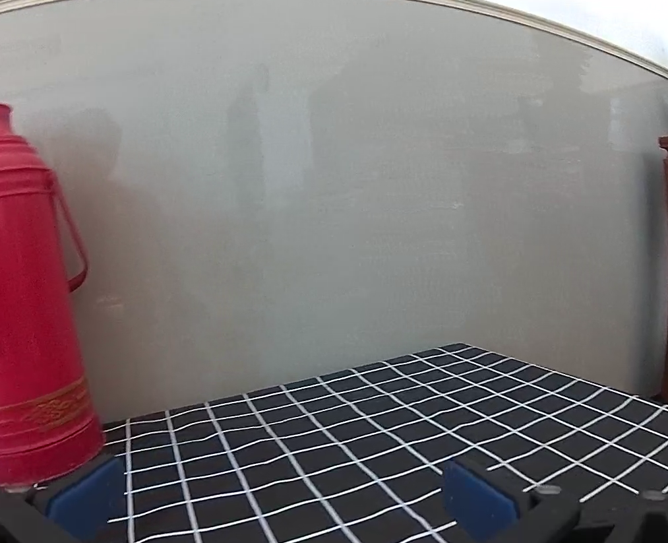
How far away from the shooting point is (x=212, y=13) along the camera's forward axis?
554 mm

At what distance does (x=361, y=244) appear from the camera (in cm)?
63.6

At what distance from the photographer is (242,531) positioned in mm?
284

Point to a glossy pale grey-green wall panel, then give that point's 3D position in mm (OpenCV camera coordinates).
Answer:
(297, 161), at (-44, -138, 600)

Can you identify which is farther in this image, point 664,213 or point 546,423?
point 664,213

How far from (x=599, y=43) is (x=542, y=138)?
1.137 ft

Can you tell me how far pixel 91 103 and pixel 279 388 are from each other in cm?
41.1

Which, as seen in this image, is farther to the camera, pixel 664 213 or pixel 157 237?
pixel 664 213

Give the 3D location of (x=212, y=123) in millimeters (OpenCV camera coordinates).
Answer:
(-141, -180, 558)

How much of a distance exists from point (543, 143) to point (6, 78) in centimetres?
80.3

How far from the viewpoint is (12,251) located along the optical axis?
35.2 cm

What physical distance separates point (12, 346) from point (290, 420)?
0.905ft

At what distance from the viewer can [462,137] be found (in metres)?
0.701

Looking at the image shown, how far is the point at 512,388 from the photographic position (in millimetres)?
490

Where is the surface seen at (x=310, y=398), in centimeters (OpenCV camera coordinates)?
(-2.5, 14.0, 53.0)

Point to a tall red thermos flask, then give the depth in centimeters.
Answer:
(12, 306), 35.1 centimeters

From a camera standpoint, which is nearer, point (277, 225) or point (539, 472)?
point (539, 472)

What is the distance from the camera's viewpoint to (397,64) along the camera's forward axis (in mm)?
657

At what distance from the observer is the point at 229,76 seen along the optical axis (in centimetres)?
56.5
